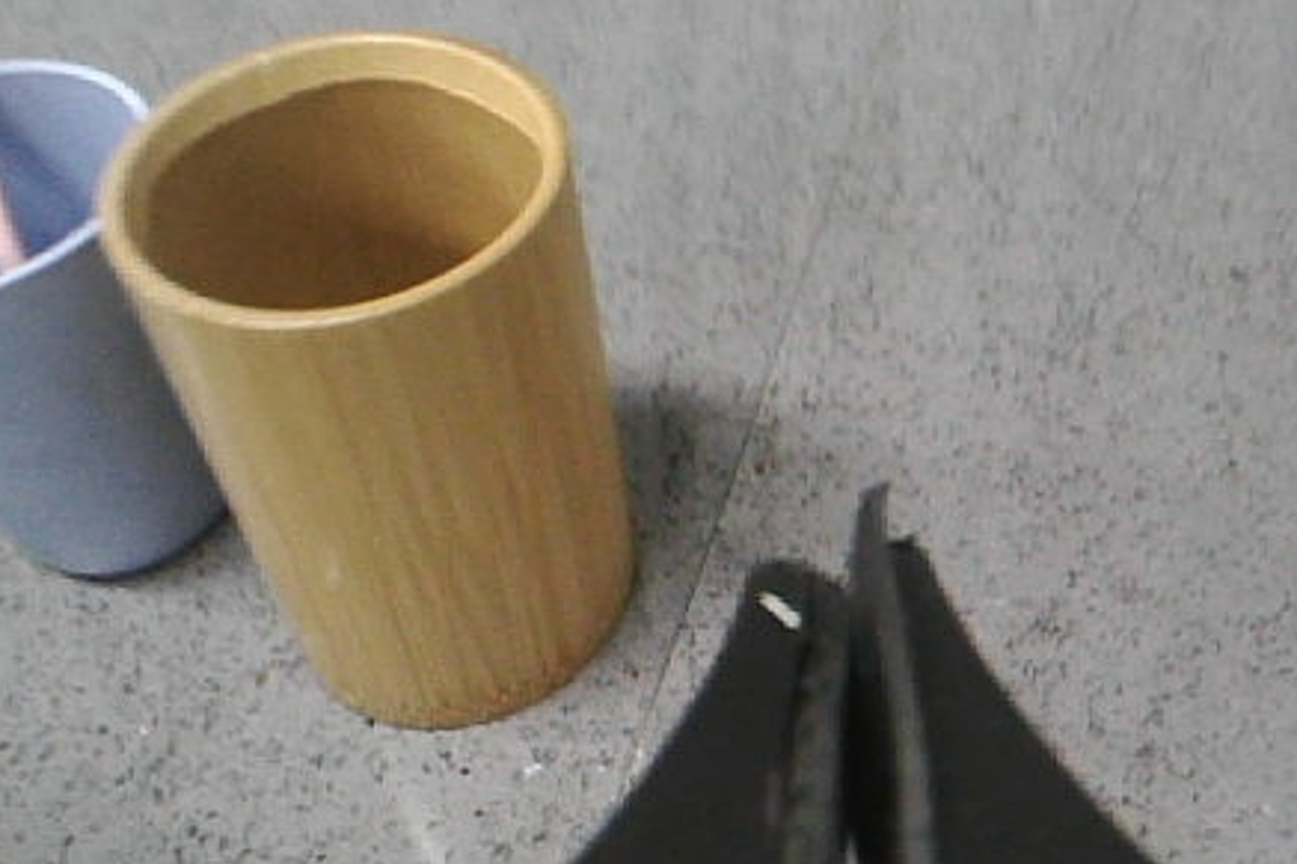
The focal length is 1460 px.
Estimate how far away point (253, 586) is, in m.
0.353
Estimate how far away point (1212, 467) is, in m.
0.374
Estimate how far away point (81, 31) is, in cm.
52.4
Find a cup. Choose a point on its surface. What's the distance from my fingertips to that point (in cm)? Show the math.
Where the fingertips would meet: at (853, 669), depth ~ 11.7 cm
Cup: at (345, 244), depth ~ 31.3 cm
Ahead = object depth - fingertip depth = 31.3 - 11.7 = 19.6 cm
Right of the fingertips ~ -10.3 cm
Down from the fingertips ~ -3.7 cm
Straight-line distance = sqrt(ahead**2 + right**2 + down**2) = sqrt(19.6**2 + (-10.3)**2 + (-3.7)**2) = 22.4 cm
